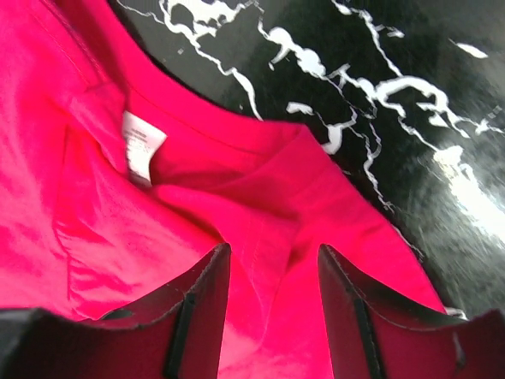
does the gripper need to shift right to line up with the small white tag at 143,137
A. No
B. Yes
A.
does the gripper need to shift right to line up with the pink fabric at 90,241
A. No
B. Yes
A.
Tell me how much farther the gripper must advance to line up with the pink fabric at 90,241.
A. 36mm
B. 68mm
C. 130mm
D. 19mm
A.
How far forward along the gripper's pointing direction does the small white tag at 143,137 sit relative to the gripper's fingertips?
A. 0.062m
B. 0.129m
A.
